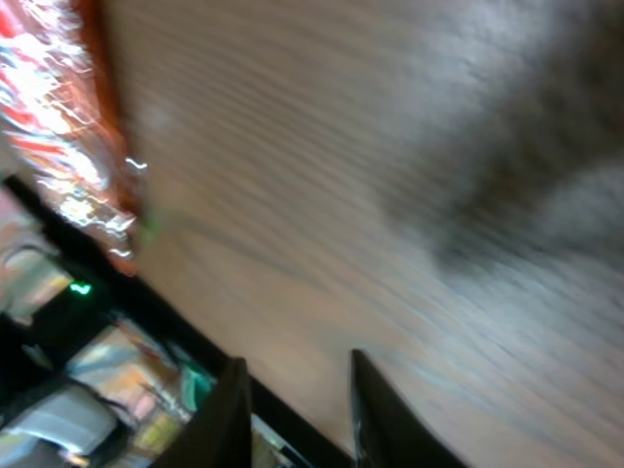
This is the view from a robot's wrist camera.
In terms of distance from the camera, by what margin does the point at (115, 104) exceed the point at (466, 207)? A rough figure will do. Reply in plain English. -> The point at (115, 104) is farther from the camera than the point at (466, 207) by 7 centimeters.
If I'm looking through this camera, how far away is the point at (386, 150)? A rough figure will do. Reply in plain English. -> The camera sees the point at (386, 150) at a depth of 8 centimeters.
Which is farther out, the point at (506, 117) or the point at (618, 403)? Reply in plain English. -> Between the point at (506, 117) and the point at (618, 403), the one lying at greater depth is the point at (618, 403).
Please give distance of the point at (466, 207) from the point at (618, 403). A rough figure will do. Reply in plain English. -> Taking depth into account, the point at (466, 207) and the point at (618, 403) are 5 centimeters apart.
